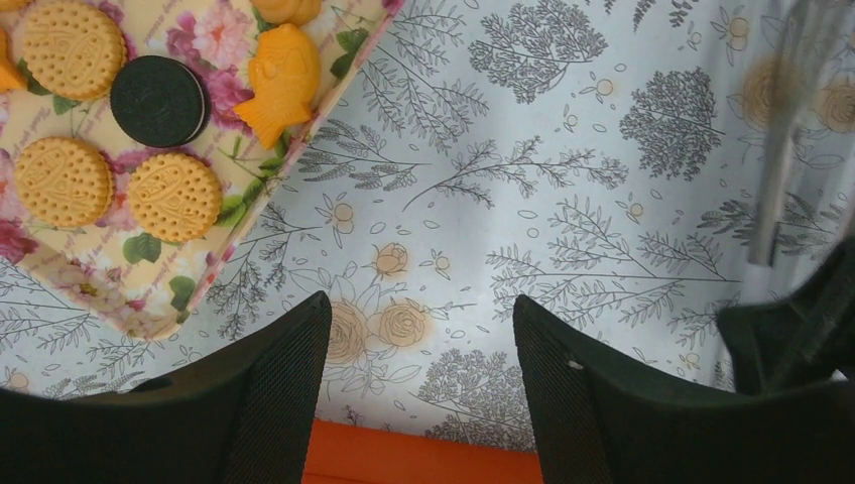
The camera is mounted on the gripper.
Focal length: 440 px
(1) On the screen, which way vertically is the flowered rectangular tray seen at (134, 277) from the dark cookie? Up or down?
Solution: down
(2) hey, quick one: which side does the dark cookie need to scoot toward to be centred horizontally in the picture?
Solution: right
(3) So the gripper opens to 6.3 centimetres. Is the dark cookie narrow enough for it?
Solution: yes
